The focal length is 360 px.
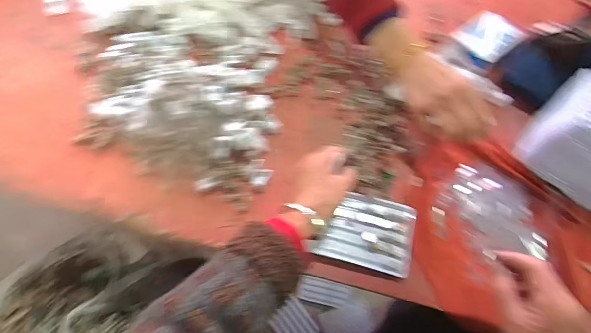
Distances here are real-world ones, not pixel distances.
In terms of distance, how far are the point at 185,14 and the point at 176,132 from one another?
9.05 inches

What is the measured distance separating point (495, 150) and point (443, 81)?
154 mm

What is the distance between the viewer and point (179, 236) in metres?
0.47

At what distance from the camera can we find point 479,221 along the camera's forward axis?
484 mm

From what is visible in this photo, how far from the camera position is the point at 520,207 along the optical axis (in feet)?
1.65

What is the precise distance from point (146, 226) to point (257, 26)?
1.232 feet

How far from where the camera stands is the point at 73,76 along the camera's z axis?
57.7 cm

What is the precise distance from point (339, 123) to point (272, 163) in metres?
0.12

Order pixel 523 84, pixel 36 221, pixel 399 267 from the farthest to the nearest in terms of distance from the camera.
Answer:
pixel 36 221
pixel 523 84
pixel 399 267

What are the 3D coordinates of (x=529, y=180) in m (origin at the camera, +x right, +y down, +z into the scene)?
(0.337, 0.020, 0.513)

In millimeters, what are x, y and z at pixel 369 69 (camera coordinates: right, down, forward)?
(121, -158, 581)

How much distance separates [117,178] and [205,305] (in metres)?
0.26

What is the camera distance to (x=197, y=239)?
18.51 inches

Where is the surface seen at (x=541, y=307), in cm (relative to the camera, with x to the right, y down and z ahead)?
(24.5, 14.1, 35.6)

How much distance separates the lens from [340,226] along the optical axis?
18.29 inches

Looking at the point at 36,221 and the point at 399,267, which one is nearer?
the point at 399,267

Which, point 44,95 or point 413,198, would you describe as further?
point 44,95

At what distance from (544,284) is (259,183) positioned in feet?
1.11

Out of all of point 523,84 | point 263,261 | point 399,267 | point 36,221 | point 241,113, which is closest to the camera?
point 263,261

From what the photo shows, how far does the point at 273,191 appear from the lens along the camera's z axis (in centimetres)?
50.5

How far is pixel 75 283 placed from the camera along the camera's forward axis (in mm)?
697

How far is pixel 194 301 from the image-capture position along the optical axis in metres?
0.32

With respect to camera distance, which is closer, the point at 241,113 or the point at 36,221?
the point at 241,113
